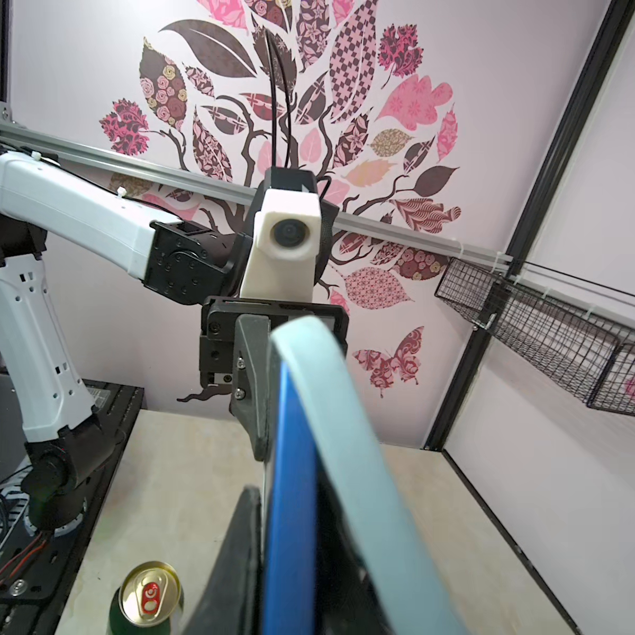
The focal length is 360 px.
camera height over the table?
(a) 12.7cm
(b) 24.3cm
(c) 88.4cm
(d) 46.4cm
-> (d)
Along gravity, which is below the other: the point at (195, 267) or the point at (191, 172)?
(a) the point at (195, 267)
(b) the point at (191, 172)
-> (a)
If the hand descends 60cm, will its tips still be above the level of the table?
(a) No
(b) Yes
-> (a)
